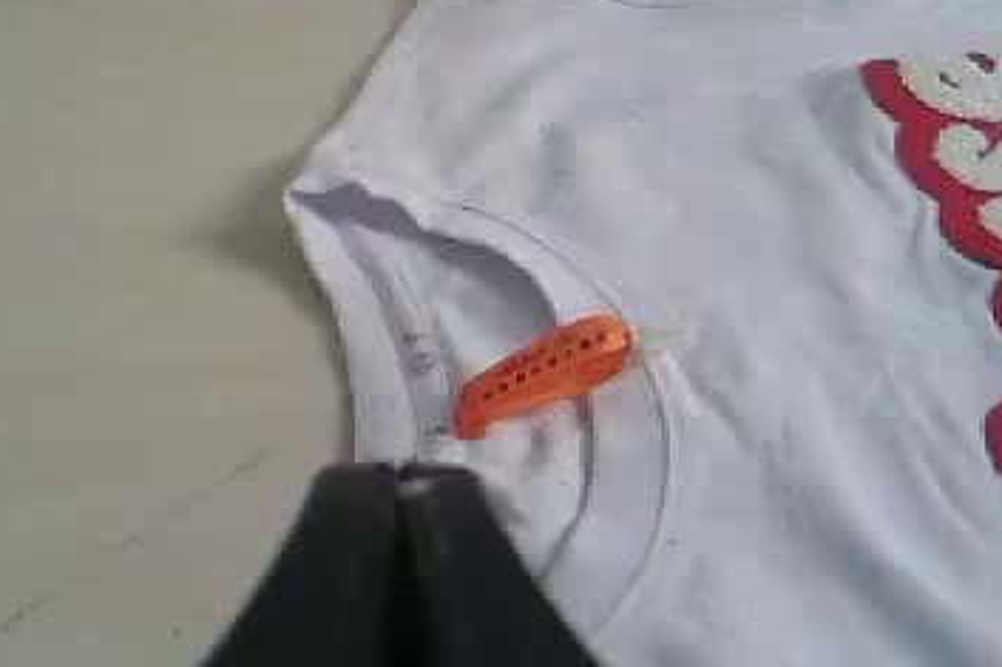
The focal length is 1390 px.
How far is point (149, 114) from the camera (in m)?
0.502
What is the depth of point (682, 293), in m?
0.401
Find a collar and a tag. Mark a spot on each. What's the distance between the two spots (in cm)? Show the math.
Collar: at (628, 464), depth ≈ 34.8 cm
Tag: at (543, 376), depth ≈ 35.8 cm
Difference in the image plane ≈ 2.9 cm
Depth difference = 35.8 - 34.8 = 1.0 cm
Distance = √(difference in the image plane² + depth difference²) = √(2.9² + 1.0²) = 3.1 cm
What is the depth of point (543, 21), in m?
0.537
